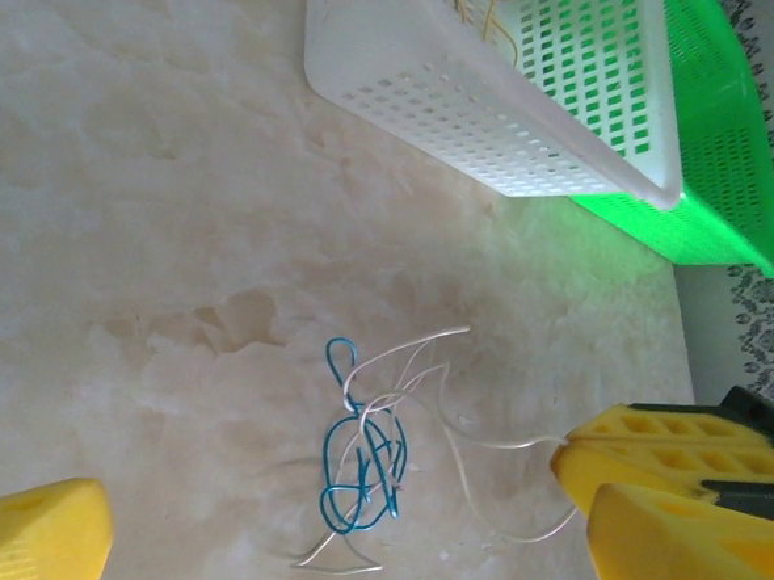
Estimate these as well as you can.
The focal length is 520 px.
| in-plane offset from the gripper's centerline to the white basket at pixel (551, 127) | Right 8.7 cm, up 4.9 cm. |
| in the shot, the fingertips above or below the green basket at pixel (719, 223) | Below. |
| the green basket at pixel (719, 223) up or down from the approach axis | Down. |
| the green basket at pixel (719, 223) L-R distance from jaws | Right 29.6 cm. |
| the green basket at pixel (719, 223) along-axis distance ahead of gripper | 33.4 cm. |
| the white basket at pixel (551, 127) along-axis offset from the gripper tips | 16.8 cm. |
